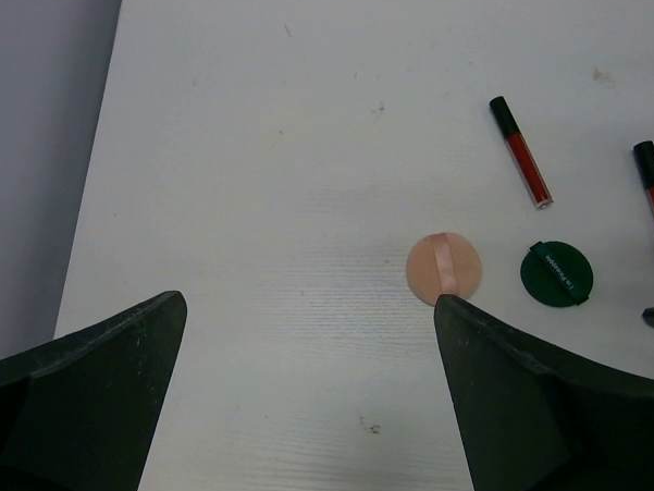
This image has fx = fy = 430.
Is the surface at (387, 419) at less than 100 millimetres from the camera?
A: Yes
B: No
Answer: B
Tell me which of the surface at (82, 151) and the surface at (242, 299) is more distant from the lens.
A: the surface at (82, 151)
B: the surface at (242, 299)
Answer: A
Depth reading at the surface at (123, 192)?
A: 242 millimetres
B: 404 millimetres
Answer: B
